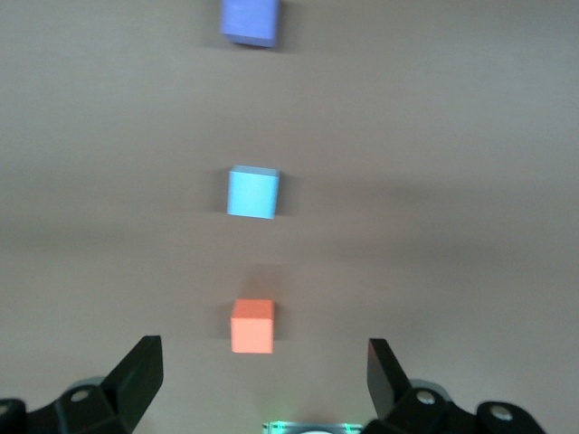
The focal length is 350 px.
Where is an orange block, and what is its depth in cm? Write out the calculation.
Position in the image: (251, 316)
Endpoints: (252, 299), (252, 353)
Span in pixels = 353 - 299 = 54 px
Actual span ≈ 8.4 cm
Depth = focal length · actual span / span in pixels = 350 · 8.4 / 54 = 54.4 cm
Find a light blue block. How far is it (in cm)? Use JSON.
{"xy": [251, 184], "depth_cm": 47.8}
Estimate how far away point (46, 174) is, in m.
0.52
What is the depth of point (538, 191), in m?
0.55
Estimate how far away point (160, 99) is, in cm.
49.1
